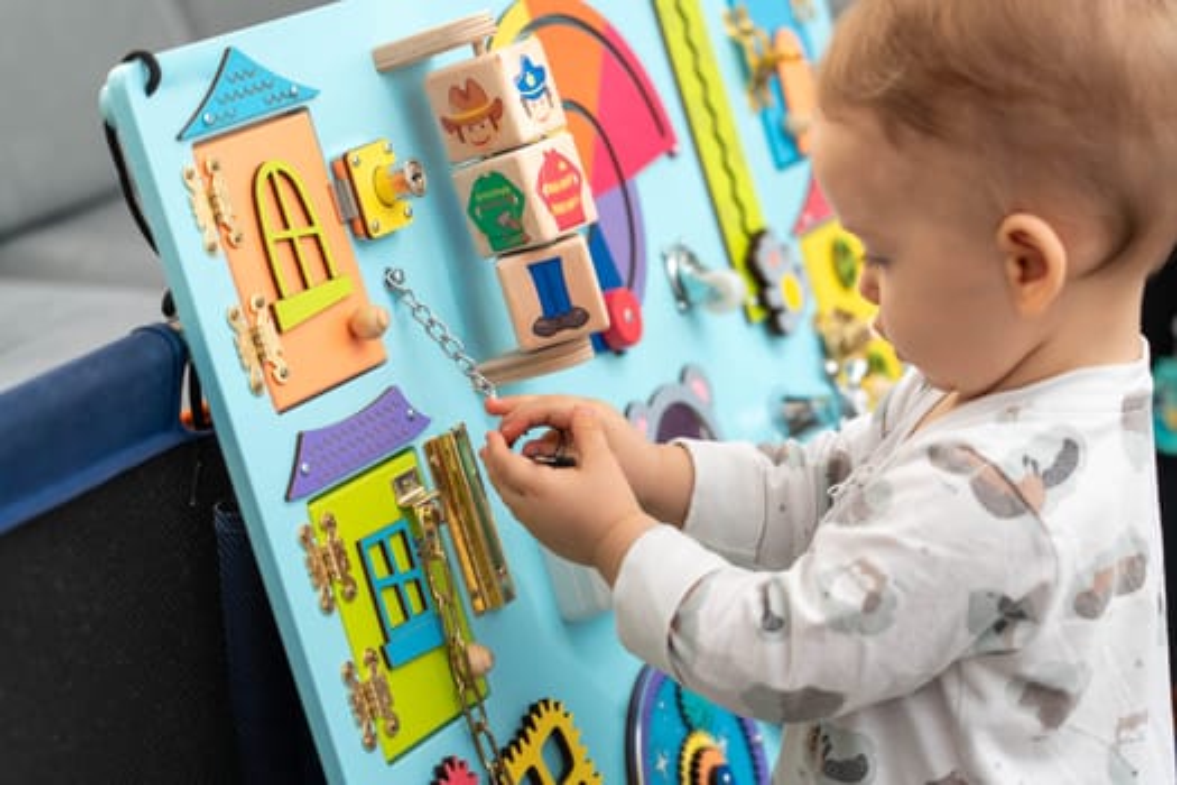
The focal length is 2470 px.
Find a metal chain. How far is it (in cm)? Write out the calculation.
Location: (438, 333)
Endpoints: (386, 270), (494, 395)
Size in pixels = √((494 − 386)² + (395 − 270)²) = 165 px
True size ≈ 8.2 cm
Distance from the camera = focal length × true size ÷ size in pixels = 2470 × 8.2 ÷ 165 = 122.8 cm
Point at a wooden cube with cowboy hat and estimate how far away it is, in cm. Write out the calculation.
Location: (496, 102)
Endpoints: (438, 124), (552, 79)
Size in pixels = √((552 − 438)² + (124 − 79)²) = 123 px
True size ≈ 6.1 cm
Distance from the camera = focal length × true size ÷ size in pixels = 2470 × 6.1 ÷ 123 = 122.5 cm
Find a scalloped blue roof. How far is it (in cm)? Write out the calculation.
Location: (243, 95)
Endpoints: (180, 131), (312, 88)
Size in pixels = √((312 − 180)² + (131 − 88)²) = 139 px
True size ≈ 6.4 cm
Distance from the camera = focal length × true size ÷ size in pixels = 2470 × 6.4 ÷ 139 = 113.7 cm
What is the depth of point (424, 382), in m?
1.22
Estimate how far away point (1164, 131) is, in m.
1.07
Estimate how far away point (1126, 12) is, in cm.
106.2
